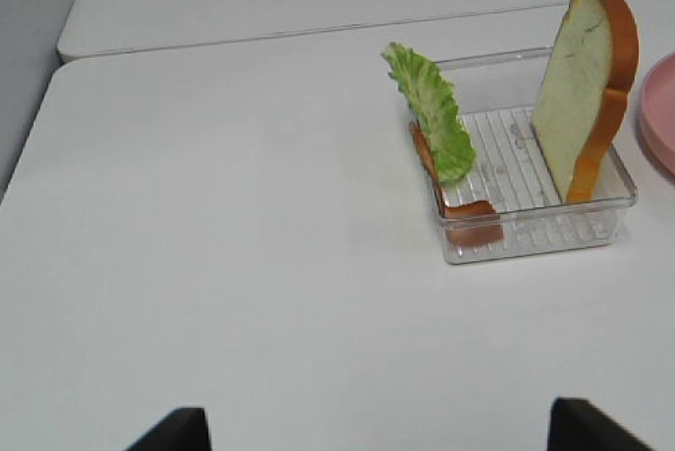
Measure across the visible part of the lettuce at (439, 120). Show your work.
Actual span ≈ 10.7 cm
Opposite edges: (404, 47), (465, 173)
Span in pixels = √((465 - 404)² + (173 - 47)²) = 140 px
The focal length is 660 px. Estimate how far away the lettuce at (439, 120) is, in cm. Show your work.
Distance = focal length · actual span / span in pixels = 660 · 10.7 / 140 = 50.4 cm
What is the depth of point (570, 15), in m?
0.477
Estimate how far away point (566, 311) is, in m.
0.441
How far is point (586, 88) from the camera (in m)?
0.453
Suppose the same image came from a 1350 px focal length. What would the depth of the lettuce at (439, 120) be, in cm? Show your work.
Distance = focal length · actual span / span in pixels = 1350 · 10.7 / 140 = 103.2 cm
